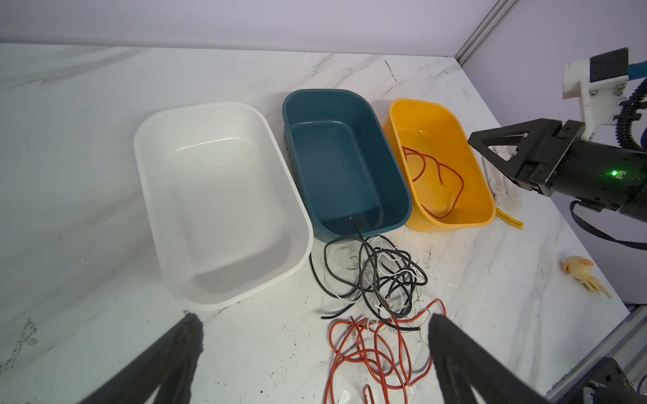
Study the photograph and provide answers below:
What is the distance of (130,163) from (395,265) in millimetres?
418

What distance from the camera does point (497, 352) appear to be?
0.354 metres

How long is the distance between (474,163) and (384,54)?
39.8 cm

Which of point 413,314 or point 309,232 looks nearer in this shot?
point 309,232

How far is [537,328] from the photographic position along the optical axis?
39.1 cm

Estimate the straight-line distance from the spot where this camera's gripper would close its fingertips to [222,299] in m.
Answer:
0.179

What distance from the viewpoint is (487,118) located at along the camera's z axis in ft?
2.003

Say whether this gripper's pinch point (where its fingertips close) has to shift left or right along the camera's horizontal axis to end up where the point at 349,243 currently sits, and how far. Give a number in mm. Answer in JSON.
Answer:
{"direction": "right", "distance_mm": 51}

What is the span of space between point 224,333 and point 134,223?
0.574ft

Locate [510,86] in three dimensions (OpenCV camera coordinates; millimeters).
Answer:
(542, -297, 640)

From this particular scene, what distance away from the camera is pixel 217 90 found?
0.409m

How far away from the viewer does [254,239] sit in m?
0.322

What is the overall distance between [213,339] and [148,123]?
0.849ft

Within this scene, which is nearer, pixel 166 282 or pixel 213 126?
pixel 166 282

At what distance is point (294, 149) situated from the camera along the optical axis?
12.63 inches

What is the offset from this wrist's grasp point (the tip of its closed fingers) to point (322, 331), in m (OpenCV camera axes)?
(0.008, 0.113, 0.208)

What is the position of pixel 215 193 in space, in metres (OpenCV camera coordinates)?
(-0.149, -0.007, 0.332)

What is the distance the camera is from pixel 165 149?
0.320 meters

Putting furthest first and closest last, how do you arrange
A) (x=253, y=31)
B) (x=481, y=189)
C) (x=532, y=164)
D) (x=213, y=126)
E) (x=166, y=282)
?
(x=253, y=31) → (x=481, y=189) → (x=213, y=126) → (x=532, y=164) → (x=166, y=282)

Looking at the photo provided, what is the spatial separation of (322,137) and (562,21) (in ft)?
2.087

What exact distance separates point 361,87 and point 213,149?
353mm

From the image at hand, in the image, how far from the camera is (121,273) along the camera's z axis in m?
0.269

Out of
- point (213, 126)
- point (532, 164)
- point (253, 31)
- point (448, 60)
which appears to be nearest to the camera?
point (532, 164)

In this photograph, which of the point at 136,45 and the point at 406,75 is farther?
the point at 406,75

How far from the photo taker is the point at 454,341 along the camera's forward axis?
0.079 meters

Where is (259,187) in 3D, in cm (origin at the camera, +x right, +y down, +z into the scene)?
(-9.1, -1.6, 35.3)

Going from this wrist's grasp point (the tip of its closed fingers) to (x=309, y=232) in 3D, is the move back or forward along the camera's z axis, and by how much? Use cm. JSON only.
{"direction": "forward", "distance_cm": 18.6}
